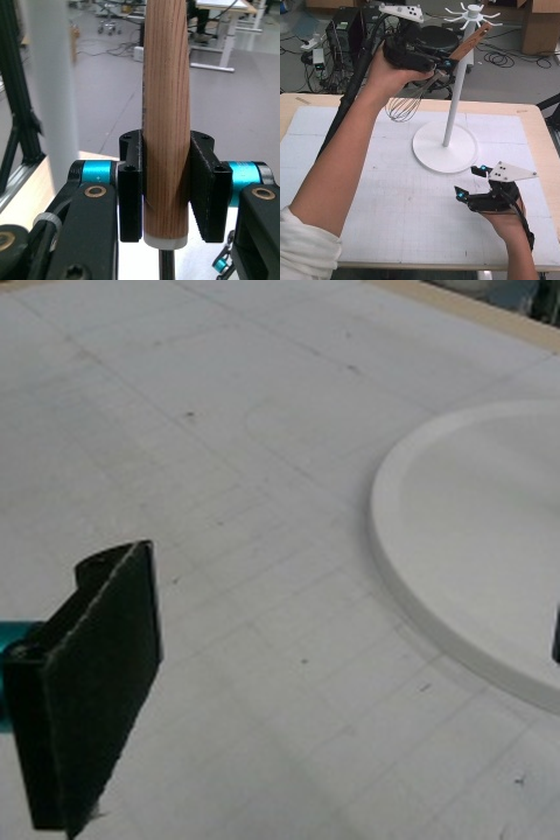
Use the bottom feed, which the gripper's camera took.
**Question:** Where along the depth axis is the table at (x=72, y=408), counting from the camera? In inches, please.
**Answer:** It's about 14 in away.

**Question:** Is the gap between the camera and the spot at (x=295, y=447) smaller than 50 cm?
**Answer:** Yes

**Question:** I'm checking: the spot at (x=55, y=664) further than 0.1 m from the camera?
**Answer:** No

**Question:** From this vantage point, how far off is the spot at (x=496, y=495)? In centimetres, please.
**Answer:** Looks like 26 cm.

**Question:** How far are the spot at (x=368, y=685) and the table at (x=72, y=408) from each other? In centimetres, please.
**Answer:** Just about 27 cm.

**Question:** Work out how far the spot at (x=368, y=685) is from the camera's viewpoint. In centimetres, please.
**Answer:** 20 cm from the camera.

